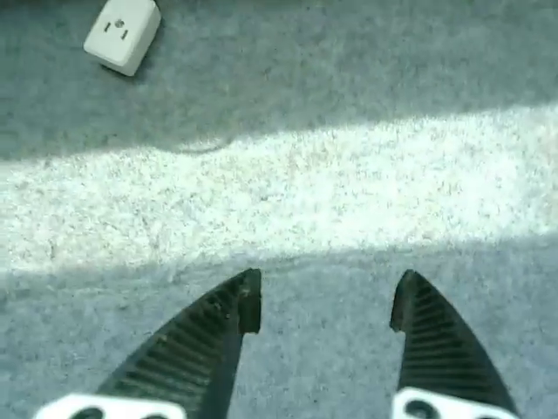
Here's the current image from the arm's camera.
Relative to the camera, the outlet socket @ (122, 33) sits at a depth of 0.26 meters.
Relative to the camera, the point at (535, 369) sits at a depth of 0.27 meters.
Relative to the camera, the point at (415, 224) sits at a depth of 0.28 meters.
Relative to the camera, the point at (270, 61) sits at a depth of 0.28 meters.
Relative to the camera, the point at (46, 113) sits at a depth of 0.27 meters.
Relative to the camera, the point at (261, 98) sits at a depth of 0.28 meters.
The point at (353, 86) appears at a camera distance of 0.28 meters.
